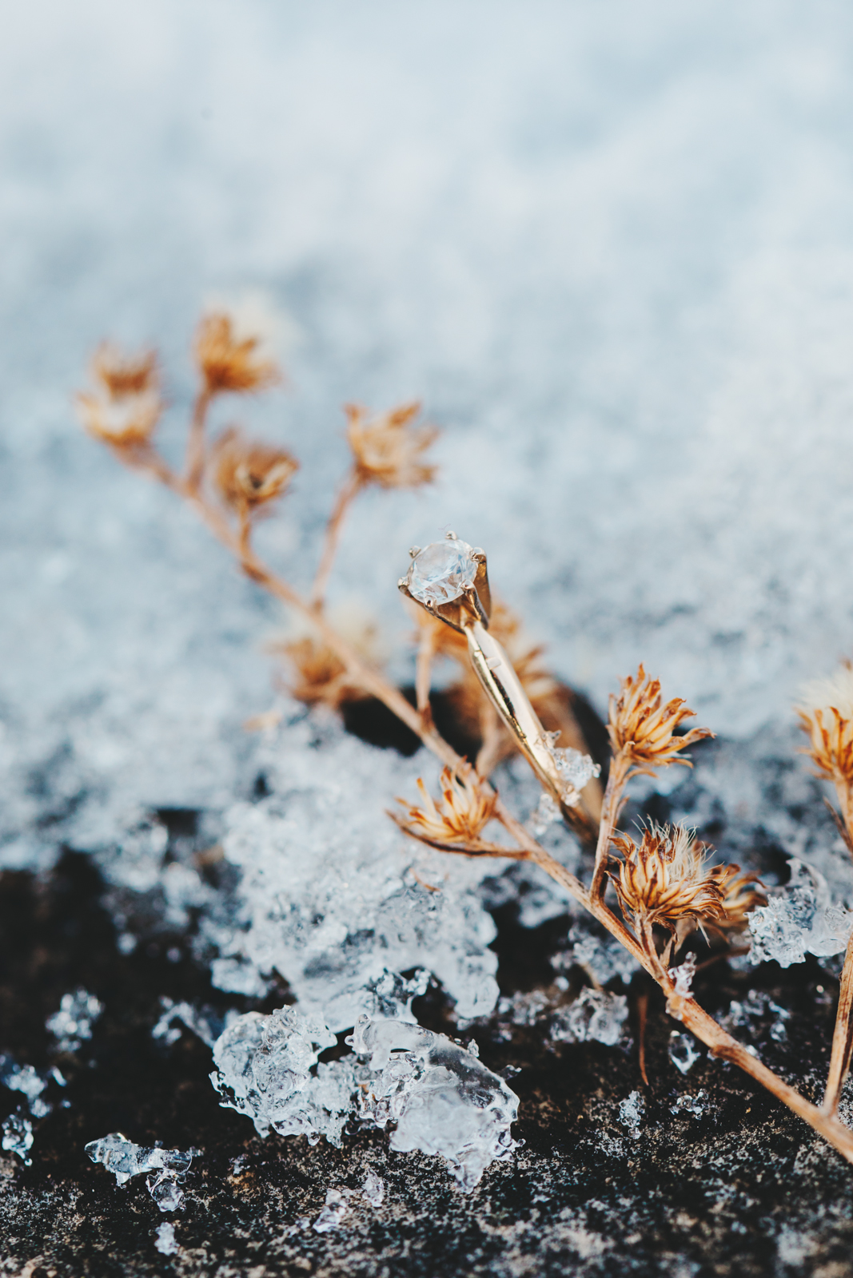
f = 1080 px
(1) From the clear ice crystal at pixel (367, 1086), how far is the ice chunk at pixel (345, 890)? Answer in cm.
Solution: 1.6 cm
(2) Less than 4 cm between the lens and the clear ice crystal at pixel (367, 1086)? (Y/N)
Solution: N
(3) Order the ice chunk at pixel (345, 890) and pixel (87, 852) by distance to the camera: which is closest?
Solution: the ice chunk at pixel (345, 890)
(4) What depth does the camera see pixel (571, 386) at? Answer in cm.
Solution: 13.0 cm
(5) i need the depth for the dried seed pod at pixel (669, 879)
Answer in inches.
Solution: 2.9 in
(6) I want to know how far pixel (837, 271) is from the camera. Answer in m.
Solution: 0.117 m
